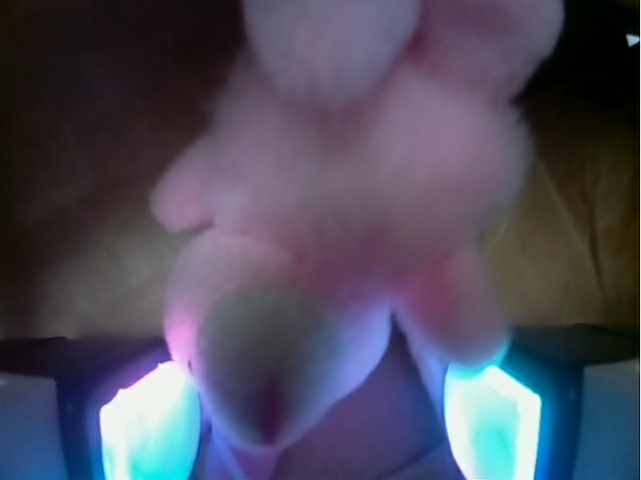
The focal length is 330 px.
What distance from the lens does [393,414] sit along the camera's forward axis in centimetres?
6.8

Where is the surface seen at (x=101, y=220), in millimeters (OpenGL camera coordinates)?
(-41, 5, -64)

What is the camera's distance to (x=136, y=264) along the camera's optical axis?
2.62 inches

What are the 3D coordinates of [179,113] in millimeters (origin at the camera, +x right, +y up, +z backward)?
(-23, 25, -61)

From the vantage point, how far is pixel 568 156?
0.222ft

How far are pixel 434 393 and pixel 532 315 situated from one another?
0.028 metres

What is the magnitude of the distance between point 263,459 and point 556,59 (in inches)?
4.05

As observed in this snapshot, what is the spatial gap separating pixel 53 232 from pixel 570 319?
0.114 meters

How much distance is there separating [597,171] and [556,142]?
11mm

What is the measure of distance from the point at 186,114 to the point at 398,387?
0.228ft

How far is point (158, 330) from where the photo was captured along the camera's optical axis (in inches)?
2.61

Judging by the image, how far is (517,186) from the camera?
7.0 centimetres

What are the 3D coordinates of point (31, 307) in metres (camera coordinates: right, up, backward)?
(-0.057, -0.013, -0.064)

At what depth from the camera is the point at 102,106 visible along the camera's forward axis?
0.188ft

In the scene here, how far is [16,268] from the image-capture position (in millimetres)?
63

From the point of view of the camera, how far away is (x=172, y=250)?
0.221 feet

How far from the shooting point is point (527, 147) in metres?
0.071

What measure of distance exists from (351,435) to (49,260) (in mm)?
72
